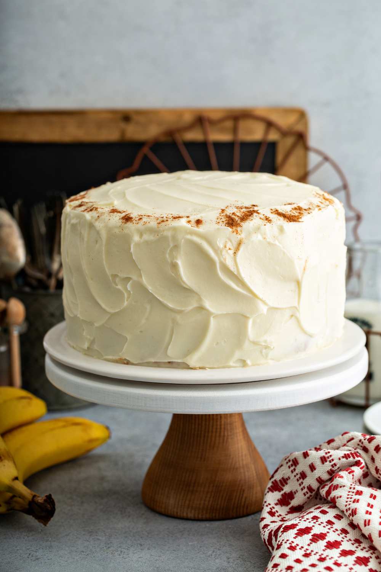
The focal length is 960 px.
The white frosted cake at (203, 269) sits 741 mm from the camera.
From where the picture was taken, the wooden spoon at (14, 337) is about 1094 mm away.
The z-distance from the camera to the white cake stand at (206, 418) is 855 mm.
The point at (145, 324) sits 757 mm from the camera.
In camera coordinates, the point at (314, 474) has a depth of 790 mm.
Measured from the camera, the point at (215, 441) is 856 mm away.
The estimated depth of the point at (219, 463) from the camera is 853 mm.
